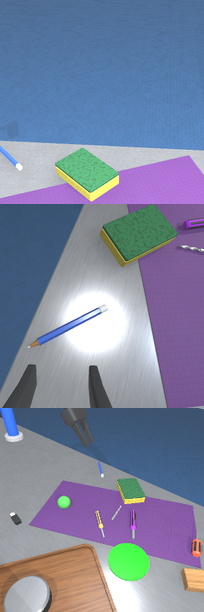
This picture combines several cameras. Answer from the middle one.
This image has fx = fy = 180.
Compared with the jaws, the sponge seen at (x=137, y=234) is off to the right.
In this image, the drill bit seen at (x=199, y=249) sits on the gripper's right.
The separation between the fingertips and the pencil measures ten centimetres.
